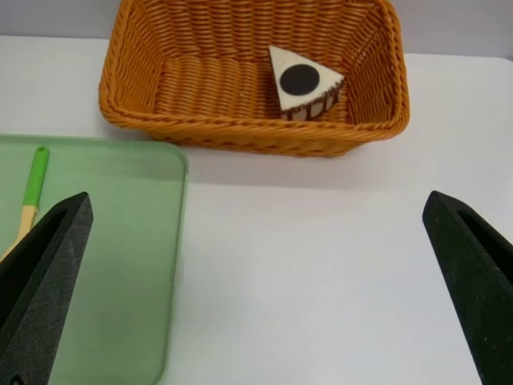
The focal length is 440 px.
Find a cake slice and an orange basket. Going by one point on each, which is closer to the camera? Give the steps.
Cake slice: pixel (309, 83), depth ~ 44.8 cm
Orange basket: pixel (186, 86), depth ~ 52.0 cm
Comparison: 44.8 < 52.0
Answer: cake slice
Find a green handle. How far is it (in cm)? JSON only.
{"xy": [41, 155], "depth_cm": 47.7}
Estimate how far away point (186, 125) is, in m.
0.401
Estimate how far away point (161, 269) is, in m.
0.431
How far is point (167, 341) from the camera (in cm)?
40.2
